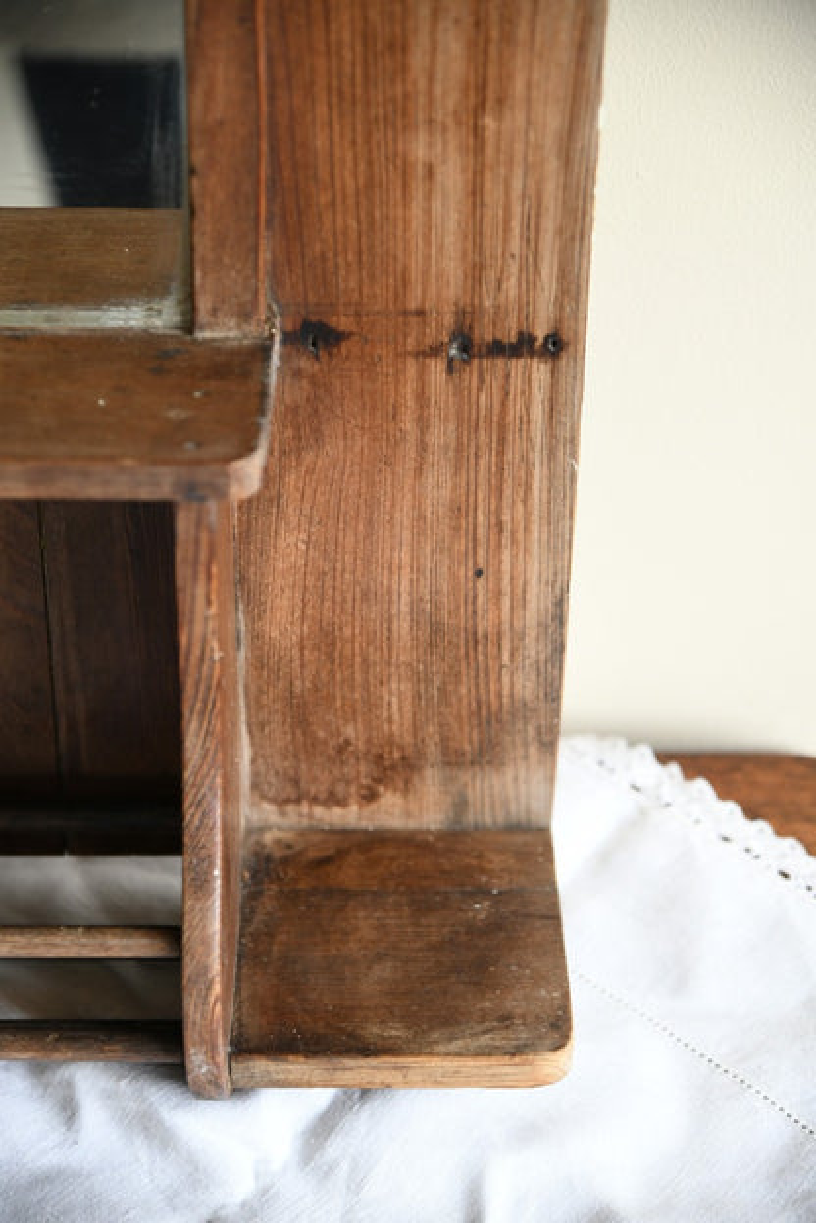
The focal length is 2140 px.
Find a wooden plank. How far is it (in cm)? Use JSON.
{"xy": [206, 784], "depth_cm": 72.2}
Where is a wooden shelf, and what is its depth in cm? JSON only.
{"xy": [401, 961], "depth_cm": 78.8}
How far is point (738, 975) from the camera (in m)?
0.828
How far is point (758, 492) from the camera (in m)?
0.934
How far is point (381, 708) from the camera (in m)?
0.833
